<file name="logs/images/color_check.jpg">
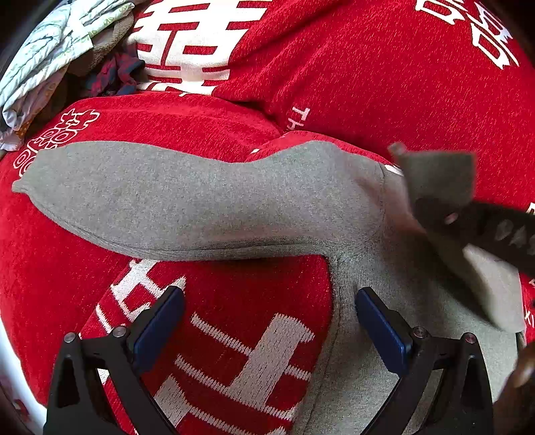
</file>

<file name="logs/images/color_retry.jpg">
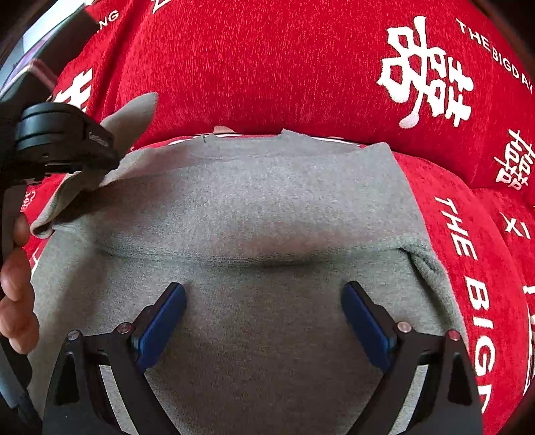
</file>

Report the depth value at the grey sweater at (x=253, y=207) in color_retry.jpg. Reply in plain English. I'd estimate 160 millimeters.
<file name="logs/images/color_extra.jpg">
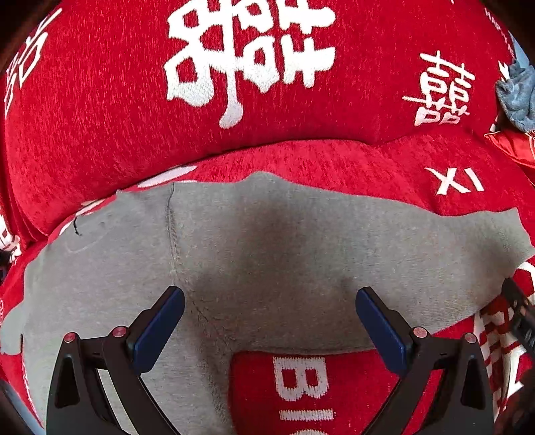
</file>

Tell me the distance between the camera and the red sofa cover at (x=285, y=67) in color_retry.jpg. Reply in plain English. Depth: 215 millimeters.
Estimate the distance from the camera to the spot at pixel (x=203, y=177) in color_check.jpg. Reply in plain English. The camera is 179 millimeters from the spot at pixel (x=203, y=177) in color_check.jpg.
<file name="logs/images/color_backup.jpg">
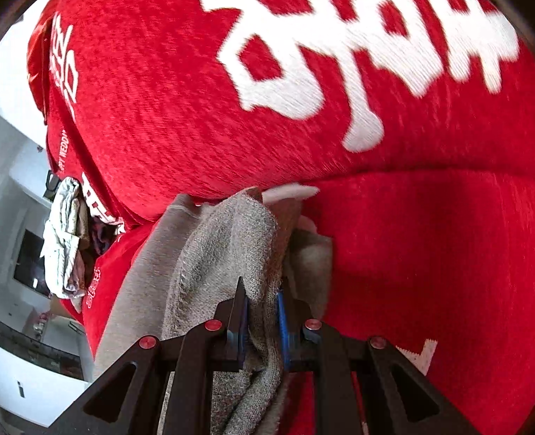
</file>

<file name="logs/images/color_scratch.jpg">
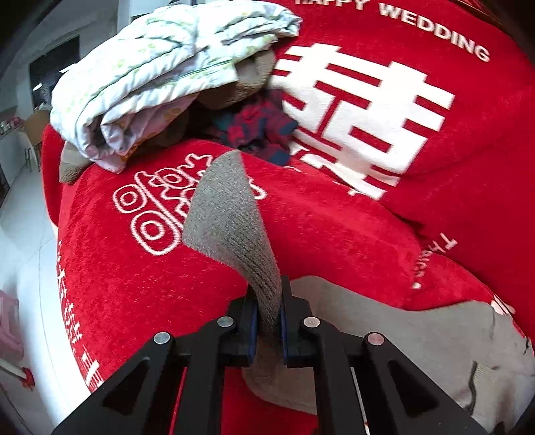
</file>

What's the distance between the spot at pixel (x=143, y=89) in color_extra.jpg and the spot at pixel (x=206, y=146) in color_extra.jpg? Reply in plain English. ~112 millimeters
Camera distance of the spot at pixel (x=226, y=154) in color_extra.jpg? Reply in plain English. Estimated at 271 millimeters.
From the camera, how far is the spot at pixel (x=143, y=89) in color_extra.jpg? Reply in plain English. 153 millimeters from the camera.
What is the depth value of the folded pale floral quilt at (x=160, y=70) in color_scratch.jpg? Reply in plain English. Close to 198 millimeters.
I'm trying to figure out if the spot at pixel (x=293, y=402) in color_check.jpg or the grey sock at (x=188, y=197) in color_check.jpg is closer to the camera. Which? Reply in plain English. The spot at pixel (x=293, y=402) in color_check.jpg is nearer the lens.
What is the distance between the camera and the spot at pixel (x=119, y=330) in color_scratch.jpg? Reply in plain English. It's 131 millimeters away.
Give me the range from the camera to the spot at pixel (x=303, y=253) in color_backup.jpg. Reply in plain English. About 147 millimeters from the camera.
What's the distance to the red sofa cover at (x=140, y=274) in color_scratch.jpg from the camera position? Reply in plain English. 170 millimeters from the camera.
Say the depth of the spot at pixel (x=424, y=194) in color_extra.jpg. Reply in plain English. It's about 212 millimeters away.
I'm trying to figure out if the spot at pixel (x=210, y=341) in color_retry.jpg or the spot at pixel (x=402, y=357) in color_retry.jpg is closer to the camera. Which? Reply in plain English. I'd say the spot at pixel (x=402, y=357) in color_retry.jpg.
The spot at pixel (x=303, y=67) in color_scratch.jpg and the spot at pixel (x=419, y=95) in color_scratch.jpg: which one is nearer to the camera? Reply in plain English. That's the spot at pixel (x=419, y=95) in color_scratch.jpg.
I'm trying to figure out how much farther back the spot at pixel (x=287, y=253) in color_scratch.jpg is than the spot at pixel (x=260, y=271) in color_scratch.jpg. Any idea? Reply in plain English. 114 millimeters behind.
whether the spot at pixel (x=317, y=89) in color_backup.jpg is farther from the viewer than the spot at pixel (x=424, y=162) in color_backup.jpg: nope
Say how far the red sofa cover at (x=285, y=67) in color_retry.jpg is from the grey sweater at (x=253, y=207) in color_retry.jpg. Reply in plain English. Somewhere around 212 millimeters.
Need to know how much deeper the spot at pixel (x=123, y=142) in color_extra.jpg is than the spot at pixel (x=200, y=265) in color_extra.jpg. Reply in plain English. About 38 millimeters further away.
